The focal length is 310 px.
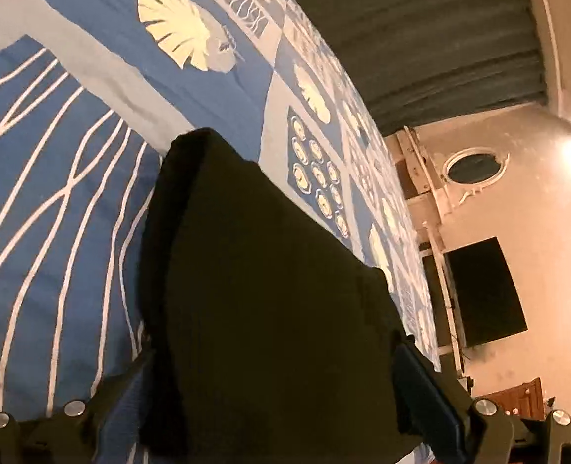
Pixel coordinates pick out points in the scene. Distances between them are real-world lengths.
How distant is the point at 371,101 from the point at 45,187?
11.322 ft

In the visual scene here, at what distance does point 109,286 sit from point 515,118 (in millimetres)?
4238

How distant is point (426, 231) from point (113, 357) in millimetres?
2789

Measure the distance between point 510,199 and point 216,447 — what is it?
3.251 metres

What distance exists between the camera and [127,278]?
11.2 cm

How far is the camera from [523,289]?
1.931 meters

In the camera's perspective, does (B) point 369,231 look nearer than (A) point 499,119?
Yes

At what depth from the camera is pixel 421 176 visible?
2.692 m

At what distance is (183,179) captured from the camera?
0.133m

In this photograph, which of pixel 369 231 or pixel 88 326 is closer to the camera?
pixel 88 326

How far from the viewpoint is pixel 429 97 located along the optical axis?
2946mm

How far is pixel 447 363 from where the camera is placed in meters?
1.809

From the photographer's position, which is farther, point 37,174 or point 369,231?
point 369,231

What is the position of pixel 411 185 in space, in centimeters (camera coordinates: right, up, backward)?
(119.9, 46.0, -272.2)

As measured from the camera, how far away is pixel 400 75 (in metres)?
2.769

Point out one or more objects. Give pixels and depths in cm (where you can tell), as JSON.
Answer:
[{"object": "blue patterned bedspread", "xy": [5, 177]}, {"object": "dark screen", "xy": [485, 291], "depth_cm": 196.8}, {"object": "black pants", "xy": [272, 306], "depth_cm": 16.0}]

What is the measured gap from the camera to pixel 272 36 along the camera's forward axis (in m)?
0.463

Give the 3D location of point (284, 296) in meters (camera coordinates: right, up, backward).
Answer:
(0.000, -0.037, -0.171)
